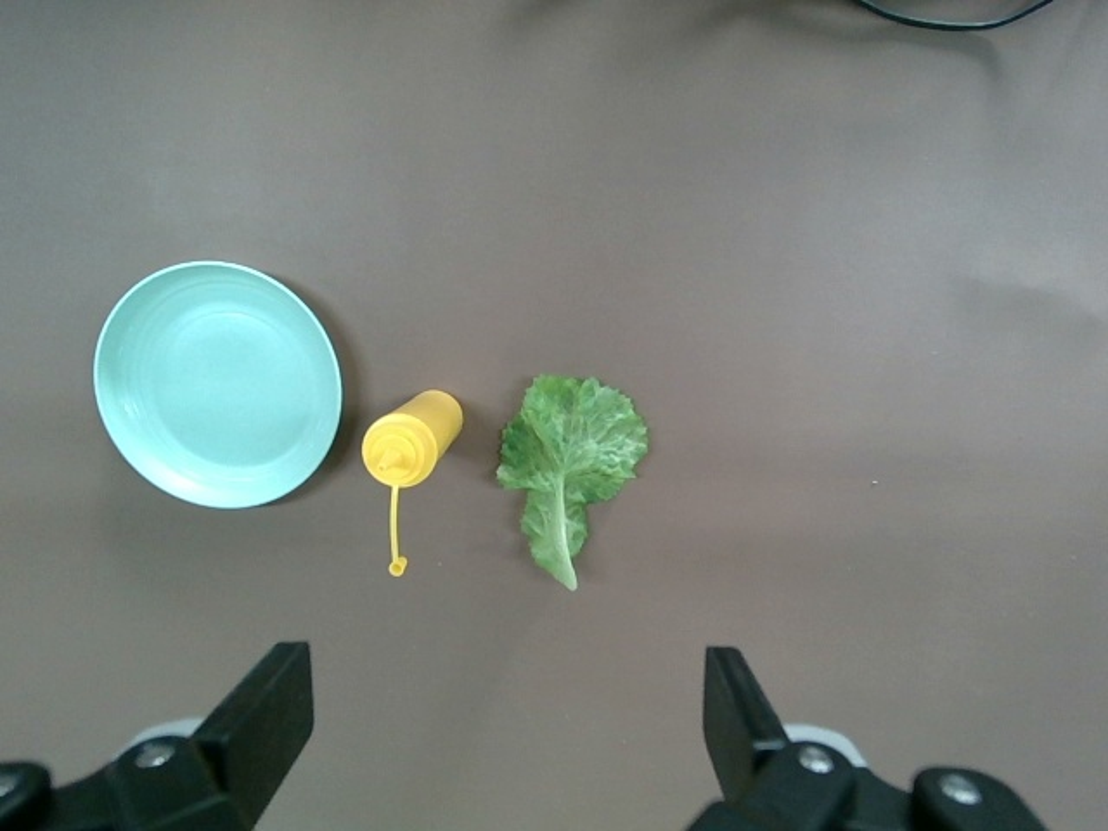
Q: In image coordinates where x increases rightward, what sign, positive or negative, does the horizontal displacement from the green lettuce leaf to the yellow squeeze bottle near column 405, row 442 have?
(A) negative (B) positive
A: (A) negative
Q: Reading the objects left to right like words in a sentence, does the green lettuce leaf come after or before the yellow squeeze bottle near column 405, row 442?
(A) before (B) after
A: (B) after
